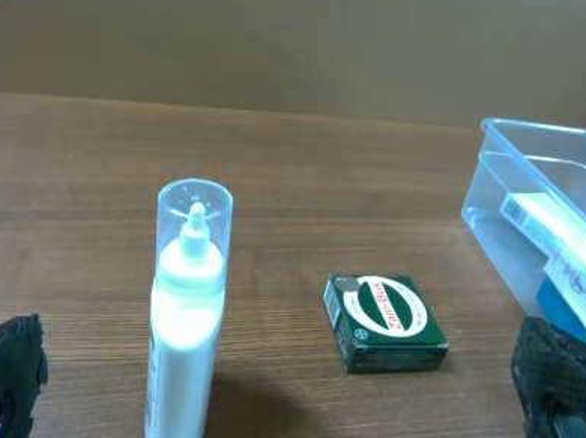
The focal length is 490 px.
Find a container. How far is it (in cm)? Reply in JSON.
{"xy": [562, 165], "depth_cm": 47.7}
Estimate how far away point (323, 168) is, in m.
0.527
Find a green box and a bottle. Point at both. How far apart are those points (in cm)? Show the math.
Green box: at (389, 333), depth: about 30.2 cm
Bottle: at (193, 342), depth: about 18.1 cm
Difference in the image plane: about 10.7 cm
Depth difference = 30.2 - 18.1 = 12.1 cm
Straight-line distance = sqrt(difference in the image plane^2 + depth difference^2) = sqrt(10.7^2 + 12.1^2) = 16.2 cm
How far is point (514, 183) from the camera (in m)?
0.396
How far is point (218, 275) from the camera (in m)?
0.189
